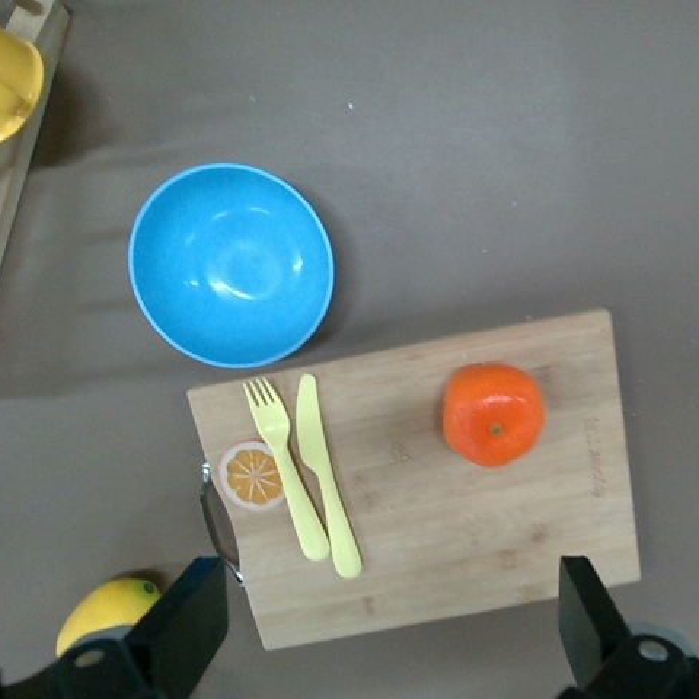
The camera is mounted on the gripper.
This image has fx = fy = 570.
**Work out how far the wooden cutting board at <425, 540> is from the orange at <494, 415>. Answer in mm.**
roughly 144 mm

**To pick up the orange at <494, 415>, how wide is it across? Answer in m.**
roughly 0.073 m

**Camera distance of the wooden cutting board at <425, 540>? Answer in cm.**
roughly 46.4 cm

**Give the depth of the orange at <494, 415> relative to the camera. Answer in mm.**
roughly 386 mm

